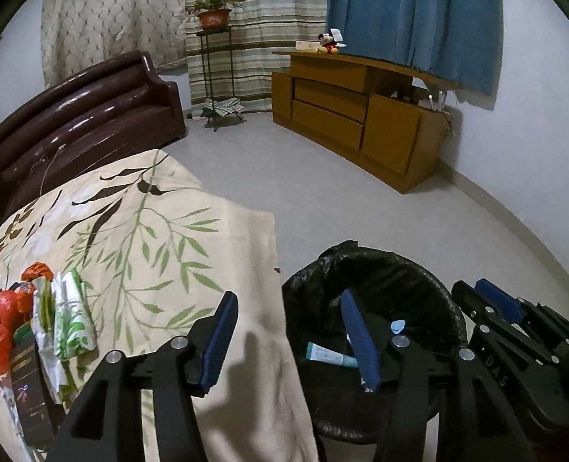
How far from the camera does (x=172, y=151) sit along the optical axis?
5.521ft

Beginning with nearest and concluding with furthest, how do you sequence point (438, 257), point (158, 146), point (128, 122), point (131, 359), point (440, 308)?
1. point (131, 359)
2. point (440, 308)
3. point (438, 257)
4. point (128, 122)
5. point (158, 146)

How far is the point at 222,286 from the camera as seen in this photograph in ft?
0.506

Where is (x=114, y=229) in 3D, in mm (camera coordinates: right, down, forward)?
(-174, -3, 196)

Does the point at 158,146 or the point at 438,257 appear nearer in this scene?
the point at 438,257

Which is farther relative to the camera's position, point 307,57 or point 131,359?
point 307,57

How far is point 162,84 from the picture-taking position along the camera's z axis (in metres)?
1.527

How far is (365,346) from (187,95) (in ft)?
9.029

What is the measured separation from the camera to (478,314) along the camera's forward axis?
9.9 cm

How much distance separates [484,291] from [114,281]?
1.003 ft

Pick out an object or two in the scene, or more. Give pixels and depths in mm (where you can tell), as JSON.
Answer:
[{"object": "black-lined trash bin", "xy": [378, 266], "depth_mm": 305}, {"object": "cream leaf-print cloth", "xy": [151, 249], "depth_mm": 177}, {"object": "wooden cabinet", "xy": [363, 114], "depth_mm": 1177}, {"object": "brown sofa", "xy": [82, 122]}, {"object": "teal-and-white tube", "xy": [330, 356], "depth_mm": 284}]

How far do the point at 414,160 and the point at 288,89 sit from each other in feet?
3.596

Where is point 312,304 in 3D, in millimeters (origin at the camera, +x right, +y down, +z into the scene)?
(37, 98, 302)

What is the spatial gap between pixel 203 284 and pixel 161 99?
213.8 centimetres

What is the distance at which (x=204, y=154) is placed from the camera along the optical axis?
160.2cm

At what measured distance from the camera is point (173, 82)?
1.534m

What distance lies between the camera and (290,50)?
1.729 metres

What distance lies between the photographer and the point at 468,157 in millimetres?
1173
